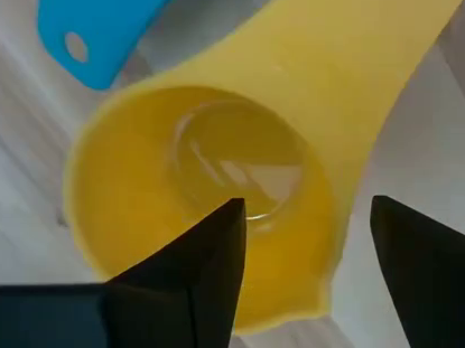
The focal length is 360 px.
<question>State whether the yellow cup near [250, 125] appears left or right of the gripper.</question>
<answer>left</answer>
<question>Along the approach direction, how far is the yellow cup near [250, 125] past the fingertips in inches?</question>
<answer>around 1.3 in</answer>
